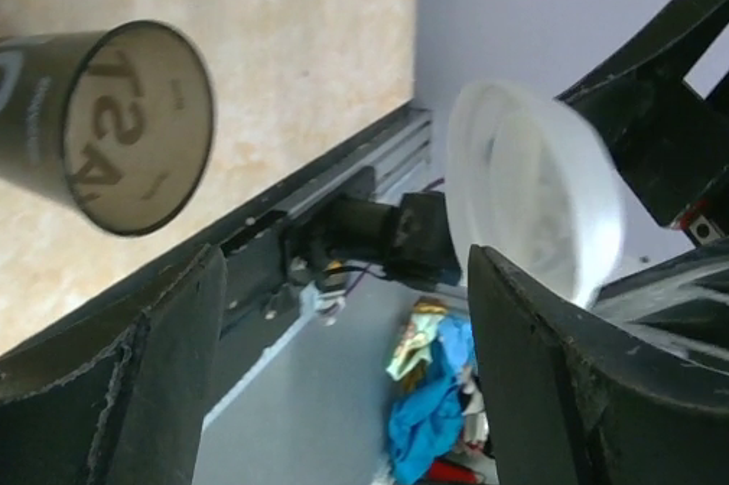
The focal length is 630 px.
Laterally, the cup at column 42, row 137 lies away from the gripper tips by 0.109m to the left.
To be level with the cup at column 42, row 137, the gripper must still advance 0.073m.
